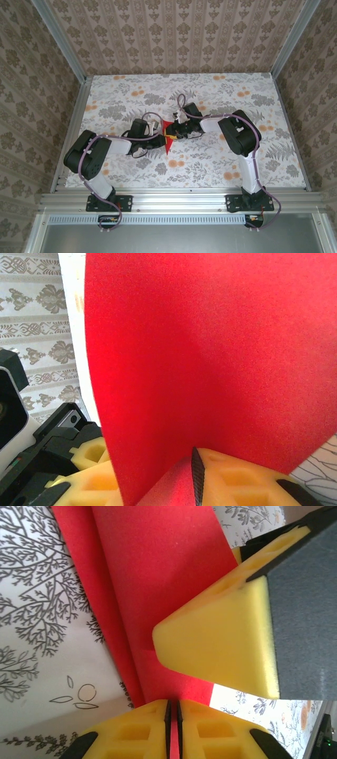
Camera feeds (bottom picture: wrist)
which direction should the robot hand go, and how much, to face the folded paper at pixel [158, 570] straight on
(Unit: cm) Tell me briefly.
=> 0.6 cm left and 5.9 cm up, roughly.
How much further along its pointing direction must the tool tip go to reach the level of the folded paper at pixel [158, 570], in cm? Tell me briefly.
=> About 1.0 cm along the axis.
